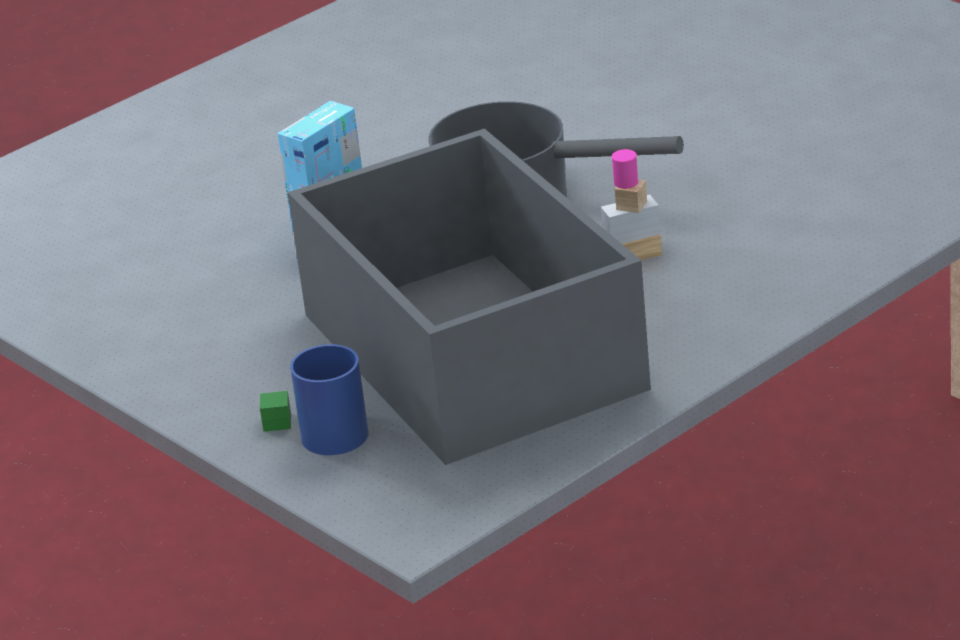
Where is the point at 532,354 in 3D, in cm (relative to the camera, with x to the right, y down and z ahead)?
(5.7, 3.8, 307.2)

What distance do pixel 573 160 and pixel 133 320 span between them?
2.054 ft

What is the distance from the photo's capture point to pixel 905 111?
367.5cm

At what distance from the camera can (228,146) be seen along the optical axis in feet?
12.368

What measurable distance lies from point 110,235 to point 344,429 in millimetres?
626

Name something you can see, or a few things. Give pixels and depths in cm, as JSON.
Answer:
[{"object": "cube", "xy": [275, 411], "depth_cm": 316.1}, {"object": "cylinder", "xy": [625, 169], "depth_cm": 335.8}]

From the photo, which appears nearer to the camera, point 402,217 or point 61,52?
point 402,217

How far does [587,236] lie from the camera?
3169mm

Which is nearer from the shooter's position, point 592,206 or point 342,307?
point 342,307

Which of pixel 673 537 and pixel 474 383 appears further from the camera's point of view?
pixel 673 537

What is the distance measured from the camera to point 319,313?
3328mm

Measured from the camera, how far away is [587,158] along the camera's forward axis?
11.968 feet

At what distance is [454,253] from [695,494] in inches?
50.01

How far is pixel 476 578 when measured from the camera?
175.02 inches

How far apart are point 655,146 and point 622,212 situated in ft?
0.322

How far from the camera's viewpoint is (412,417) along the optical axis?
3.136 meters

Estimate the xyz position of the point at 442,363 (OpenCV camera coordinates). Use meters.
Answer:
(-0.040, 0.047, 3.021)

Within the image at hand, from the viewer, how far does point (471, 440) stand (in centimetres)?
308.6
